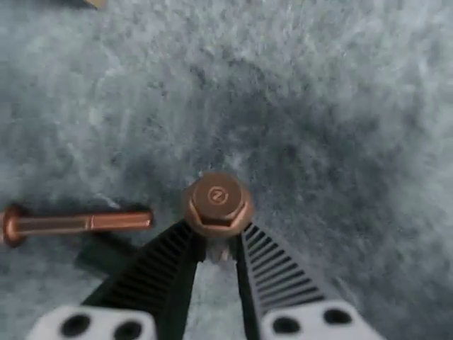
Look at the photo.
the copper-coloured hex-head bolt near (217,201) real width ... 19 millimeters
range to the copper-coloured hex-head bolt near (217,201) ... 87 millimeters
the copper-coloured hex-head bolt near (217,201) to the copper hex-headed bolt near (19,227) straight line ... 117 millimeters
